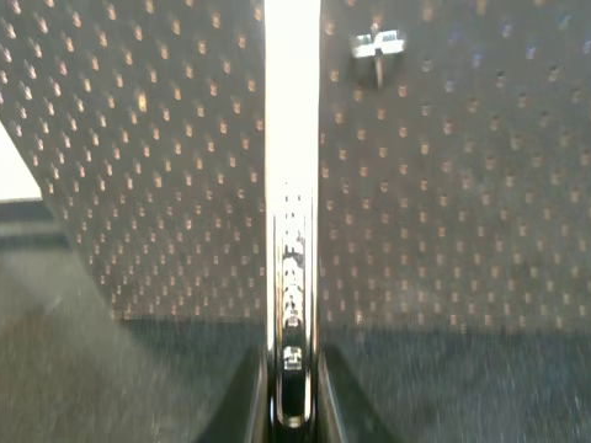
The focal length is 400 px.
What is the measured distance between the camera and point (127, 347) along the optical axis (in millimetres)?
332

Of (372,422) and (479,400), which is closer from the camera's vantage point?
(372,422)

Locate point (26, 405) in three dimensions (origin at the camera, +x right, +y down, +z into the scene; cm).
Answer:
(-21.8, 14.9, 31.1)

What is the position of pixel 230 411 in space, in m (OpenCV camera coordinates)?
(-0.011, 0.031, 0.064)

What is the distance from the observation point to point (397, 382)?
0.946ft

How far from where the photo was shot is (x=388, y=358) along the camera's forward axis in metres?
0.300

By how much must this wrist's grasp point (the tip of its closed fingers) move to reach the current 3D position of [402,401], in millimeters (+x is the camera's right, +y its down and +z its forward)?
(77, 89, 182)

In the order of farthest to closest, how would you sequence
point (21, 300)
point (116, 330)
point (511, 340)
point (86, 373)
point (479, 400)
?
point (21, 300) → point (116, 330) → point (86, 373) → point (511, 340) → point (479, 400)

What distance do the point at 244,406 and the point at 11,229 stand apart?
20.64 inches

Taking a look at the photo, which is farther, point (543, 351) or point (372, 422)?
point (543, 351)

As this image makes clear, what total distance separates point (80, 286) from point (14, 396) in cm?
10.8

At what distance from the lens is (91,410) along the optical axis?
30.0cm

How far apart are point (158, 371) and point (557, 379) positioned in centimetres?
28.8

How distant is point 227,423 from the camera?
0.061 m

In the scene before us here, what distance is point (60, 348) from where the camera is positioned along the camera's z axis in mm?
342

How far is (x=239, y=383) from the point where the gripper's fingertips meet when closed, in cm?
2.4

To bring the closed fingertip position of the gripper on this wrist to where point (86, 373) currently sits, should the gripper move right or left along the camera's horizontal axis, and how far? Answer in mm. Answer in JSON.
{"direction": "left", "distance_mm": 170}

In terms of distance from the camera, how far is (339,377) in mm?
76

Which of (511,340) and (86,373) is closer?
(511,340)

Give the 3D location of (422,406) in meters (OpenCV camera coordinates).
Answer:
(0.087, 0.127, 0.275)

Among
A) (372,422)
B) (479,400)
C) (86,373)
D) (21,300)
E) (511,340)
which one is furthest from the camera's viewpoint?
(21,300)

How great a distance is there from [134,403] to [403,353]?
20.7 cm

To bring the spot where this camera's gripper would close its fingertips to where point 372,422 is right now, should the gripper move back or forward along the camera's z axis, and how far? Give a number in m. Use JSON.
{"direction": "back", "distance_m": 0.036}

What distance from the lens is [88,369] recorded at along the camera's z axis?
32.4cm

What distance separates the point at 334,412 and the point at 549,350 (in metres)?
0.285

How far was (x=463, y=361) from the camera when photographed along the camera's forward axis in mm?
289

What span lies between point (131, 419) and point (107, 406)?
0.080 ft
